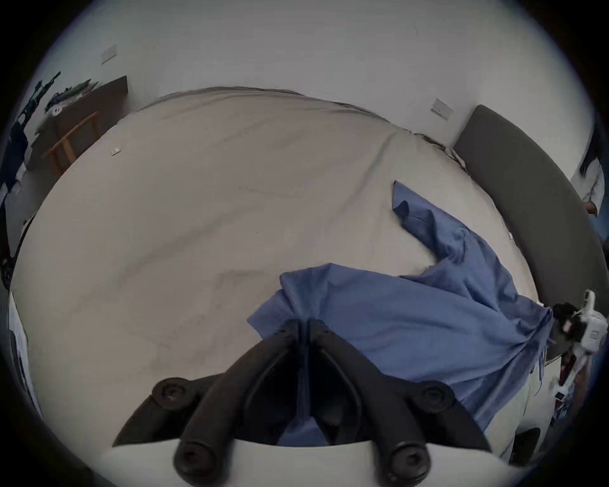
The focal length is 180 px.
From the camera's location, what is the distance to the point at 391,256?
234 mm

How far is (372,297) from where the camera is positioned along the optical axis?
0.559 ft

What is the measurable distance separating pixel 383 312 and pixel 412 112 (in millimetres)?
1225

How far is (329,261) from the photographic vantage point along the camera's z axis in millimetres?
209

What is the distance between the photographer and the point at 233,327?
148mm

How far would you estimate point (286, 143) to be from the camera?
35.3 cm

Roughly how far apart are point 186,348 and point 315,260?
16.6 centimetres

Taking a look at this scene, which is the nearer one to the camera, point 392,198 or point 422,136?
point 392,198

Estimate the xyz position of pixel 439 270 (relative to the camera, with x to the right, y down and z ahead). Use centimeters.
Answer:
(18.8, 3.7, 20.6)

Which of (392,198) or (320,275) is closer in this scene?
(320,275)

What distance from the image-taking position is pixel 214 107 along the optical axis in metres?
0.45

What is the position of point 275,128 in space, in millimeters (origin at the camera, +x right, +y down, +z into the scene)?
(-75, -291, 392)

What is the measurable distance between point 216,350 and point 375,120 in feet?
3.43

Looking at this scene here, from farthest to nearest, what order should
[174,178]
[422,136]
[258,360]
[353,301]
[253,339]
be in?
[422,136], [174,178], [353,301], [253,339], [258,360]

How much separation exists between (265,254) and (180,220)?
0.12 m

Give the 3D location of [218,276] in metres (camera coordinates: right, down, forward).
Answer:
(-0.090, 0.034, 0.171)

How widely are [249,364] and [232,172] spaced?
282mm

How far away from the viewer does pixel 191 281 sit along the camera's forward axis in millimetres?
161

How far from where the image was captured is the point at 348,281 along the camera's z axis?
0.18 metres

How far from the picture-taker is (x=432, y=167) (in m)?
0.52

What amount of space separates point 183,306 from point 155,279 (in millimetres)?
49

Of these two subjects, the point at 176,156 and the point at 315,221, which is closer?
the point at 315,221

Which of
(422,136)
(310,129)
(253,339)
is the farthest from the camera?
(422,136)
